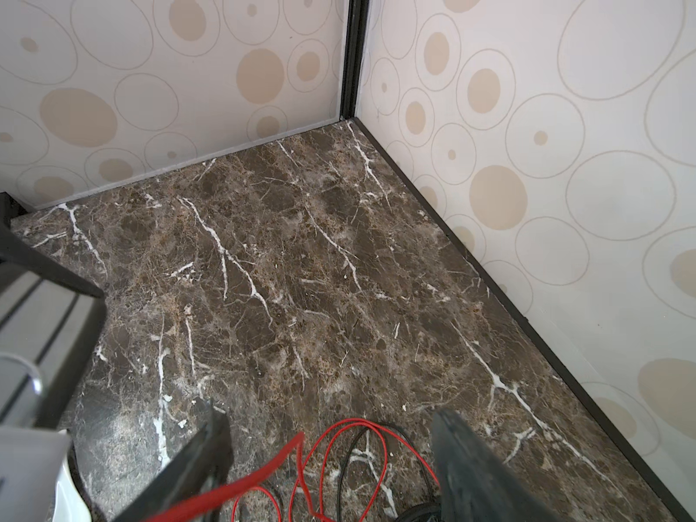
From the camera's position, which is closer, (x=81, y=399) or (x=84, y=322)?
(x=84, y=322)

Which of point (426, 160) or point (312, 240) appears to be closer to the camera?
point (312, 240)

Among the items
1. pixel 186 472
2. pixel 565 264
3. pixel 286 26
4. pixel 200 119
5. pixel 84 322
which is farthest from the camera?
pixel 200 119

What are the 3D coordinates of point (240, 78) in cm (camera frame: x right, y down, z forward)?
(-22.1, -35.0, 58.3)

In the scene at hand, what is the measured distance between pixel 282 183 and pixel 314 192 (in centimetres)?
7.0

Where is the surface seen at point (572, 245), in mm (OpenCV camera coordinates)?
(314, -20, 428)

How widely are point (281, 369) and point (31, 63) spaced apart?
567 mm

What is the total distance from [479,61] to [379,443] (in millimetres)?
527

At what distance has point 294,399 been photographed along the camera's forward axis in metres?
0.402

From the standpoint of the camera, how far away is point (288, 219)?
21.72 inches

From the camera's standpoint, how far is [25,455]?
0.224 feet

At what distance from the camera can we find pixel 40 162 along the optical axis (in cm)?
50.2

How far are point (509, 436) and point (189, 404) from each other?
436 millimetres

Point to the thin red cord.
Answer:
(269, 470)

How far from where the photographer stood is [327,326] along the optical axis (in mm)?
460

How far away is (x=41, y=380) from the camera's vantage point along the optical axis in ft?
0.258

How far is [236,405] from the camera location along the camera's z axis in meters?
0.390

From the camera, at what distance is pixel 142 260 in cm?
47.5
